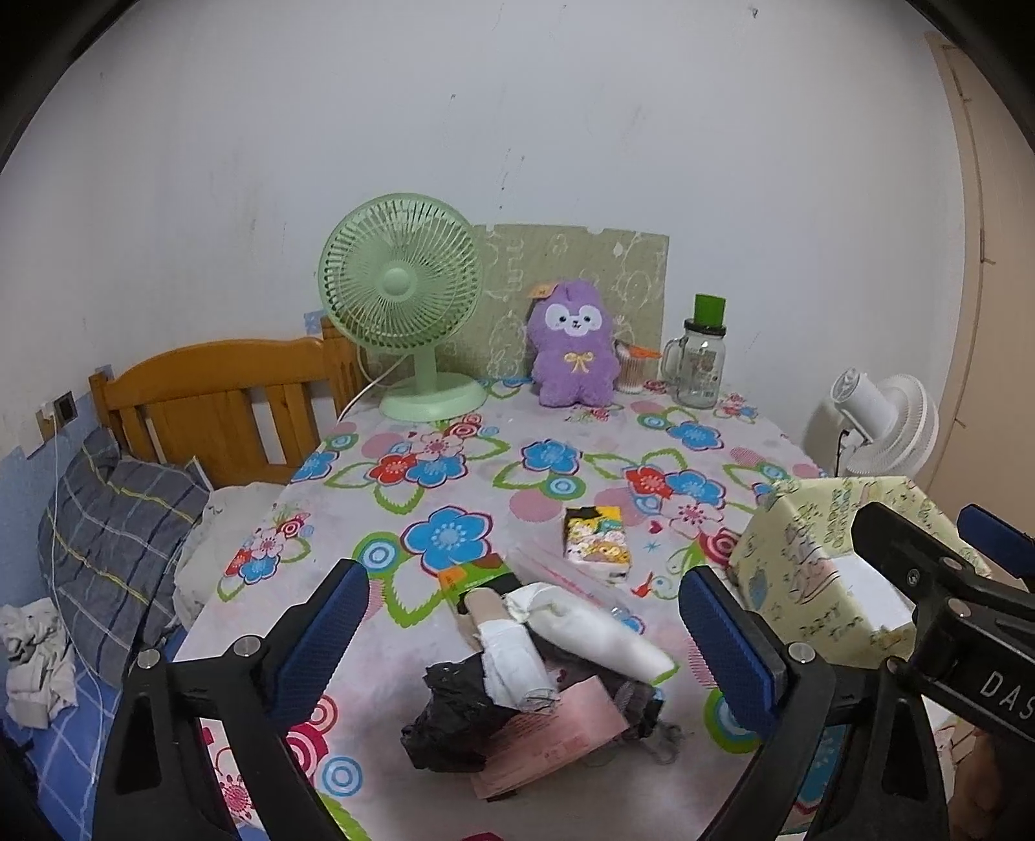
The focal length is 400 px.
If the purple plush toy near [569, 325] is handed over to where the green desk fan near [400, 267] sits, which way does it travel in the image, left or right? Answer in JSON. -> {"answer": "left"}
A person faces the camera. To push the green desk fan near [400, 267] toward the purple plush toy near [569, 325], which way should they slide it, their left or right? Answer in JSON. -> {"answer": "left"}
